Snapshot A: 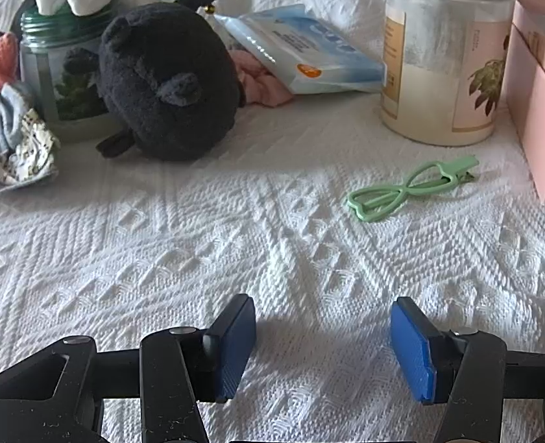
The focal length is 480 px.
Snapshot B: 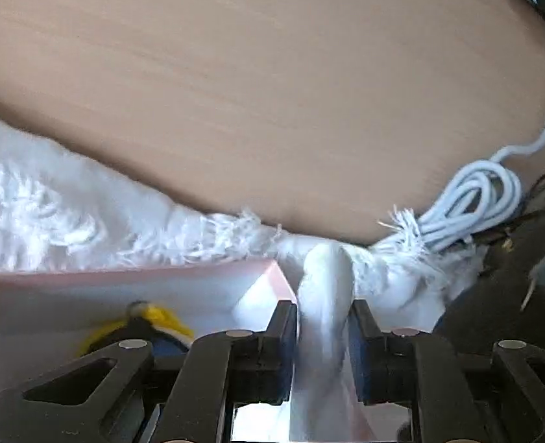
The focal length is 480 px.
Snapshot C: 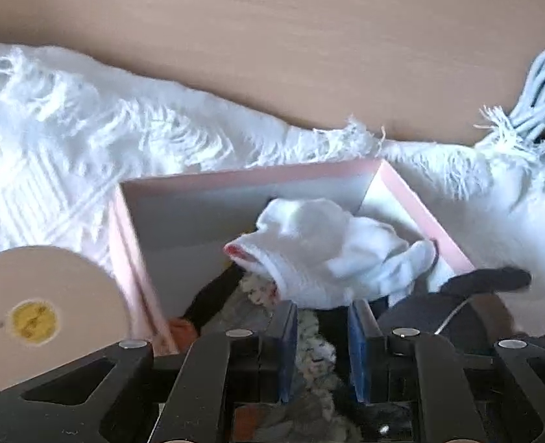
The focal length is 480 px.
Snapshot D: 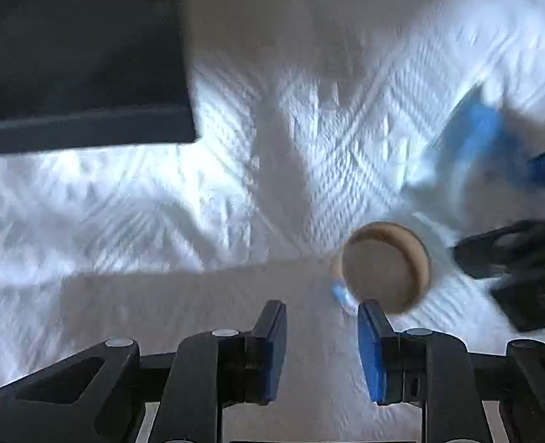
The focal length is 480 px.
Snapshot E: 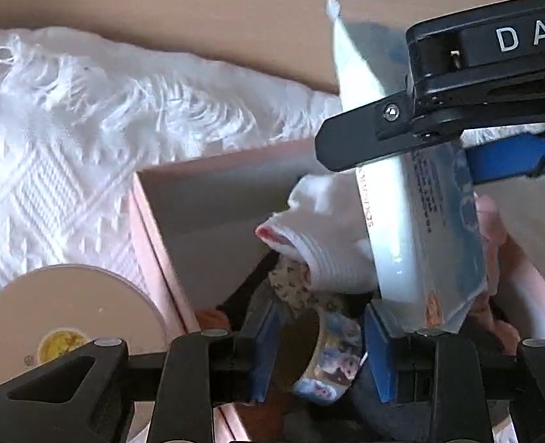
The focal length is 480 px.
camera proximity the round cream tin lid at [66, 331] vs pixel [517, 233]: the round cream tin lid at [66, 331]
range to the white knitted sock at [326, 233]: 24.2 centimeters
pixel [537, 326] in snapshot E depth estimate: 25.1 centimeters
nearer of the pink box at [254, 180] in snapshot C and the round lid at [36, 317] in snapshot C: the round lid
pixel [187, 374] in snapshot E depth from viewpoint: 8.6 centimeters
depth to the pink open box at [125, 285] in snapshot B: 25.8 centimeters
